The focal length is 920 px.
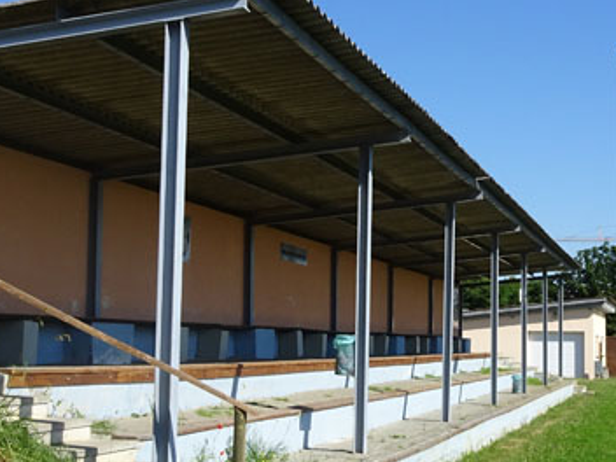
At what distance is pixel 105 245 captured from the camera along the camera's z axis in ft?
39.9

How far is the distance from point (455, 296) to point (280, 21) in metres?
22.6

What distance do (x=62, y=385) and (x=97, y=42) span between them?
9.01ft

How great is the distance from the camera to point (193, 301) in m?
14.1

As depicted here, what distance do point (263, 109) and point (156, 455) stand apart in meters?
4.38

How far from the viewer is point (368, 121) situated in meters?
9.69

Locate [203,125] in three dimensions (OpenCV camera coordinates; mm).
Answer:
(-1114, -1139, 10104)

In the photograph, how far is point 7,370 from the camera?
292 inches

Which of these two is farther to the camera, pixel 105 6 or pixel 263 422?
pixel 263 422

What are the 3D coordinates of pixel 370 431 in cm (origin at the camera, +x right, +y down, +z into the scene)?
(76, 245, 1108)

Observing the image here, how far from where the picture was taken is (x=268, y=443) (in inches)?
329

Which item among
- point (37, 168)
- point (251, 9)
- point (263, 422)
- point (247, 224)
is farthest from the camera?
point (247, 224)

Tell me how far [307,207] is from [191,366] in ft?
22.7

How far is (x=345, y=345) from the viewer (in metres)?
12.3

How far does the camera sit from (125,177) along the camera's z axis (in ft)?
38.8

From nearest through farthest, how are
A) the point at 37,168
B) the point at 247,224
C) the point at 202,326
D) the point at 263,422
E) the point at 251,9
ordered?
the point at 251,9
the point at 263,422
the point at 37,168
the point at 202,326
the point at 247,224

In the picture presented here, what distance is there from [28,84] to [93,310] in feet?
12.4

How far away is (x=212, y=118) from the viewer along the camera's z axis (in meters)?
9.81

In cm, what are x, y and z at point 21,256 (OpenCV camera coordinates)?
(-325, 30, 1073)

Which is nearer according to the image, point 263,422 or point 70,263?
point 263,422

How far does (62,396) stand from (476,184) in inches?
276

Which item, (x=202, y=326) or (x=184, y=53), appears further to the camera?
(x=202, y=326)

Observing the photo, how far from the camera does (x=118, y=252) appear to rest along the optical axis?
1239 centimetres
